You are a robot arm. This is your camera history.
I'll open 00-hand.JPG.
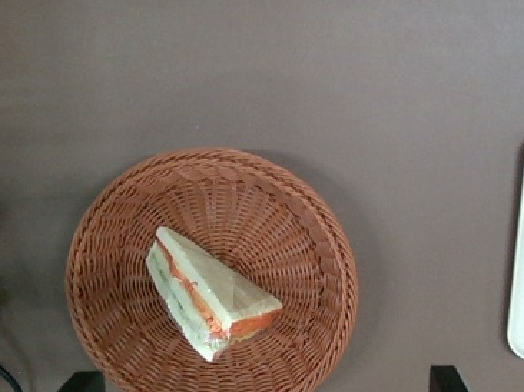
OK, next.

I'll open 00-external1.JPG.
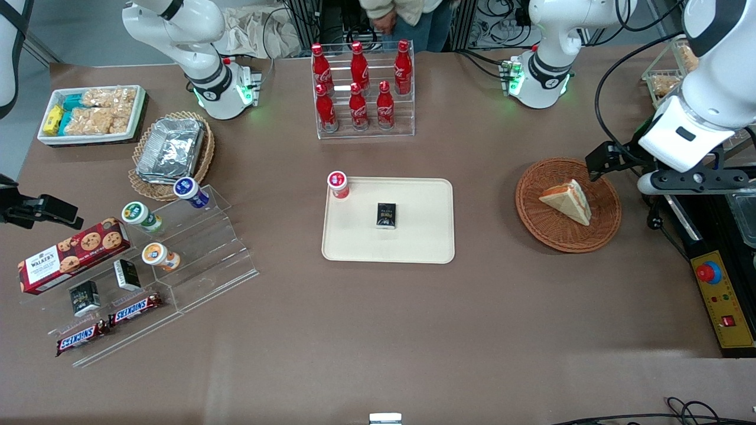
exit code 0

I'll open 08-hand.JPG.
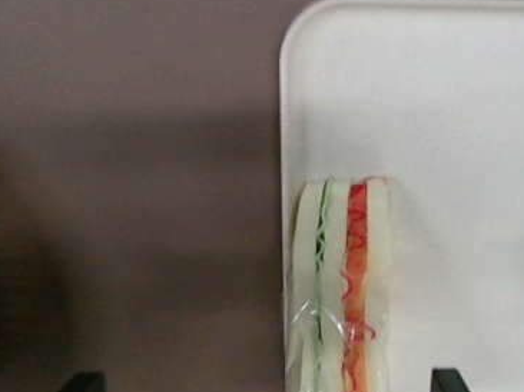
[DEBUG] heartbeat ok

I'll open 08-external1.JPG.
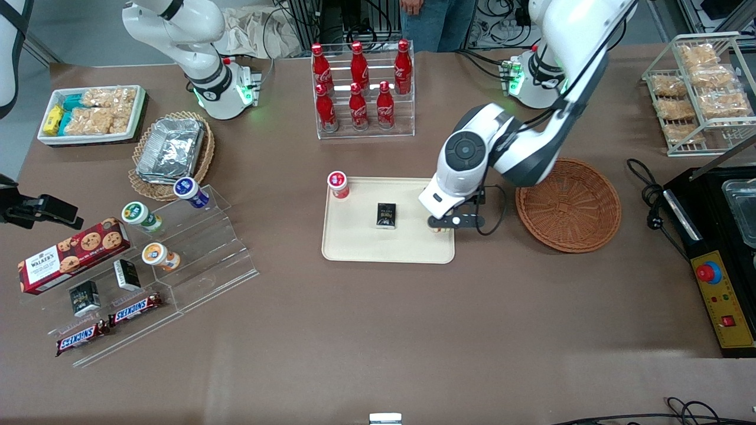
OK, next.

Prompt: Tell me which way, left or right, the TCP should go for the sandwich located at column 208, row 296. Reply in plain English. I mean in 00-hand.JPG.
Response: It's left for the sandwich located at column 208, row 296.

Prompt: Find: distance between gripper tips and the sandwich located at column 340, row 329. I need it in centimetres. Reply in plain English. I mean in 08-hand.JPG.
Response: About 10 cm.

